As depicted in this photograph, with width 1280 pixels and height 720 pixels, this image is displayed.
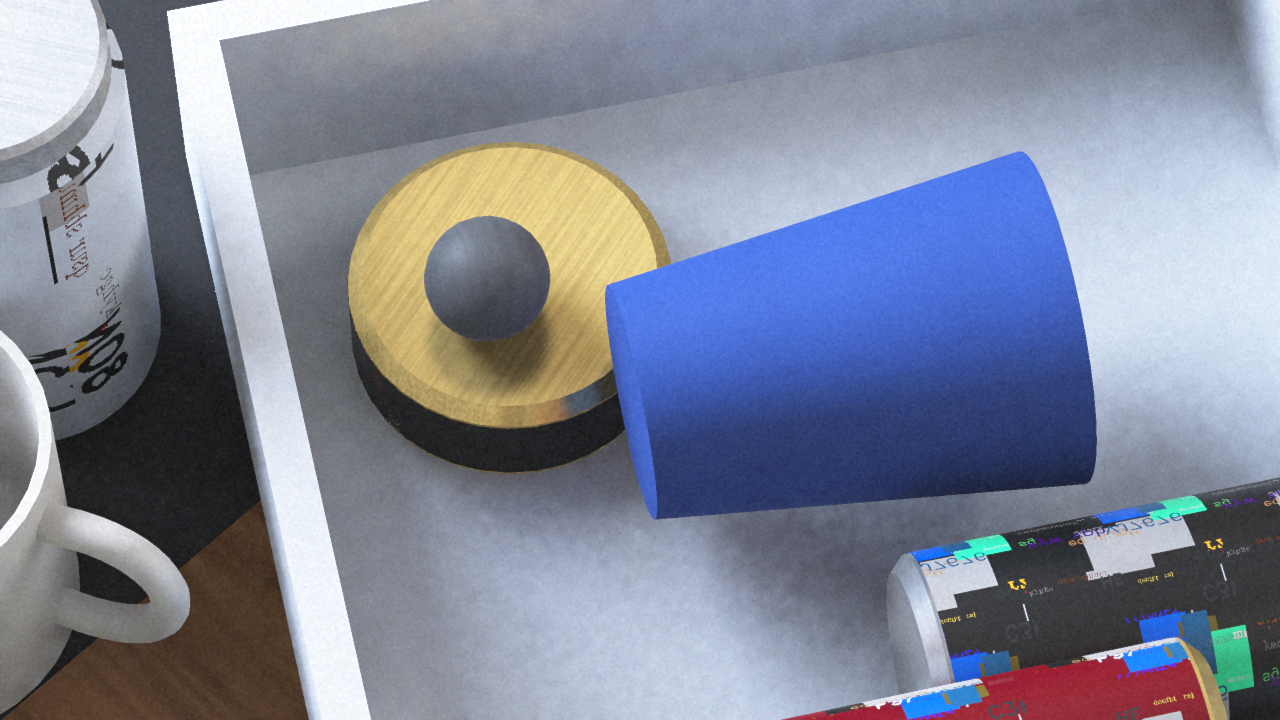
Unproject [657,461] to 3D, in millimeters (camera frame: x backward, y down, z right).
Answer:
(-1350, 25, 4)

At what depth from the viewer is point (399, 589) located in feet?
4.637

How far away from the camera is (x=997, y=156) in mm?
1475

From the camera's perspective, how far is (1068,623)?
133.8 centimetres

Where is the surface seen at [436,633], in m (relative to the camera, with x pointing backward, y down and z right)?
(-1.407, 0.071, -0.053)

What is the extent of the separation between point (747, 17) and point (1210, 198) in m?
0.135

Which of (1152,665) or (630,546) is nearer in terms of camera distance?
(1152,665)

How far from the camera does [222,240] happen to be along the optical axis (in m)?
1.379

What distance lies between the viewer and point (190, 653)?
1.408 m

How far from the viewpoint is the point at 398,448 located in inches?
56.40

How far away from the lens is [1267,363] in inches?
56.95

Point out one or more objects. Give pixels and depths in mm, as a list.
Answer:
- cup [862,355]: 1345 mm
- can [529,373]: 1404 mm

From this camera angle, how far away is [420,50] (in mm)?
1434

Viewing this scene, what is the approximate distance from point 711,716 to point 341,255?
0.548 feet

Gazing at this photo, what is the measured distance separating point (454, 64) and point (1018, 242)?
179mm

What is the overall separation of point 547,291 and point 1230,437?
188 millimetres
